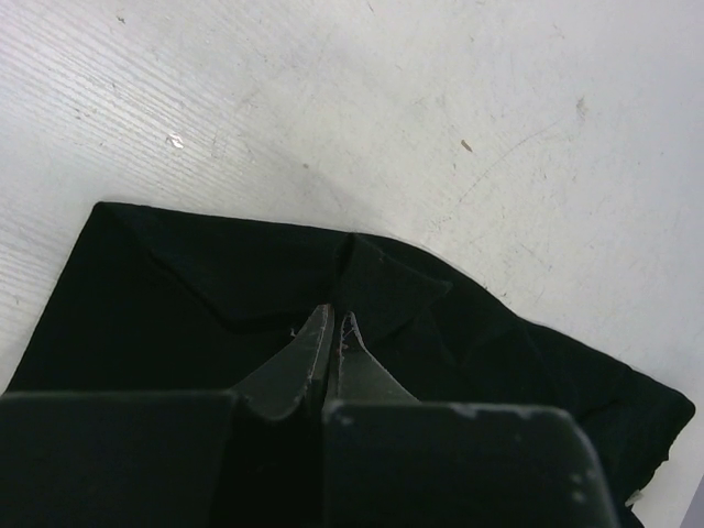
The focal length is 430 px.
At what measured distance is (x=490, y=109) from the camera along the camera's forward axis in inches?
12.15

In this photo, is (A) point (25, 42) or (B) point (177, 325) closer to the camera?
(A) point (25, 42)

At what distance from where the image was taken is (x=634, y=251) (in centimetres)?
44.0

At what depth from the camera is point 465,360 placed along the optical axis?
1.118ft

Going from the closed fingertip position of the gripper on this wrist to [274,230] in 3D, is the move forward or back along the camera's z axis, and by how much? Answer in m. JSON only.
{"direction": "forward", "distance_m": 0.095}

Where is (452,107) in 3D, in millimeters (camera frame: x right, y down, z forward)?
(70, -110, 292)

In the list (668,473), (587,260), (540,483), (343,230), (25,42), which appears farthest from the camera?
(668,473)

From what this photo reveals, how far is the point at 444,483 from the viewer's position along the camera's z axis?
2.9 centimetres

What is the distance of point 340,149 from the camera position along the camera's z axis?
259 millimetres

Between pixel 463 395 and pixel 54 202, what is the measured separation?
0.995 ft

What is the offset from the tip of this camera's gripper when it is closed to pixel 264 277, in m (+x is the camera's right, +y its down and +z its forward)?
(-0.043, -0.012, 0.095)

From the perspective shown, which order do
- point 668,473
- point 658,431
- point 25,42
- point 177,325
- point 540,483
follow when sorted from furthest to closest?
point 668,473 > point 658,431 > point 177,325 > point 25,42 > point 540,483

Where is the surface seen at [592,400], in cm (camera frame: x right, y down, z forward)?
(25.1, 13.7, 44.4)

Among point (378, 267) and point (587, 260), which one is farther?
point (587, 260)

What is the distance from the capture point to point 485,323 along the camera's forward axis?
340mm

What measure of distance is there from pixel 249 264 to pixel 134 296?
59mm

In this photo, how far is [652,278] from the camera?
46.9 cm

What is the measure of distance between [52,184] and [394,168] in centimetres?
18.6

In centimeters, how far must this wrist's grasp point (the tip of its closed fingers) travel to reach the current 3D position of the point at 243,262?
10.5

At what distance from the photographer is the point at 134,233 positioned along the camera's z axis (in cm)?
20.9

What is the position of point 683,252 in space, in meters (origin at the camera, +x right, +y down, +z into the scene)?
(0.384, -0.019, 0.491)

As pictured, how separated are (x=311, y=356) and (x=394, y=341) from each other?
0.211 metres

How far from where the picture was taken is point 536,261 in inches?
14.44

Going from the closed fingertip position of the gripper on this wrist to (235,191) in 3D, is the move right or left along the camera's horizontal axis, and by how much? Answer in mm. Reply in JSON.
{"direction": "left", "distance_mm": 57}

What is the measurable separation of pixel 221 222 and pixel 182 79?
72mm

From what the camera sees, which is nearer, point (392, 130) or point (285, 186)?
point (285, 186)

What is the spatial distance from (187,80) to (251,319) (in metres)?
0.128
